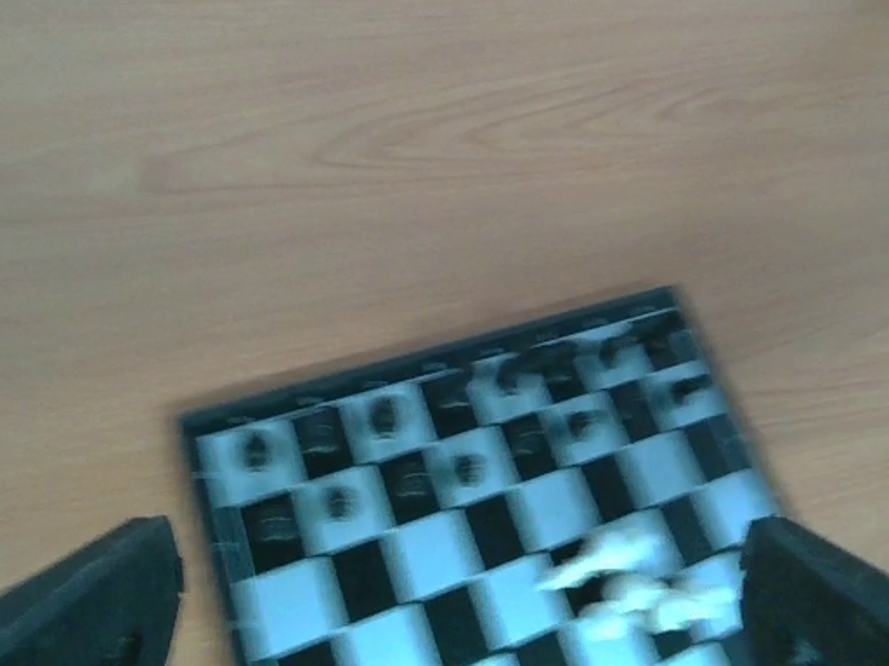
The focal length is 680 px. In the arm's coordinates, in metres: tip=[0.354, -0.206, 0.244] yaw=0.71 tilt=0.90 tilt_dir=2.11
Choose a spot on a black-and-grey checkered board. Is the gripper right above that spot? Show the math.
Black-and-grey checkered board: at (394, 614)
Spot straight below the gripper: (348, 613)
Error right in the picture ≈ 0.019 m
Error up in the picture ≈ -0.001 m
Picture right, in the arm's axes = (cos(yaw), sin(yaw)) = (cos(0.71), sin(0.71)) = (0.758, 0.652)
Picture up, in the arm's axes = (-sin(yaw), cos(yaw)) = (-0.652, 0.758)
Move = error right · picture right + error up · picture up = 0.019 · (0.758, 0.652) + (-0.001) · (-0.652, 0.758) = (0.015, 0.012) m
Goal = tip + move = (0.354, -0.206) + (0.015, 0.012) = (0.369, -0.194) m
Length of the move = √(0.015² + 0.012²) = 0.019 m
Lined up (within 0.02 m)? 0.019 < 0.02, so yes
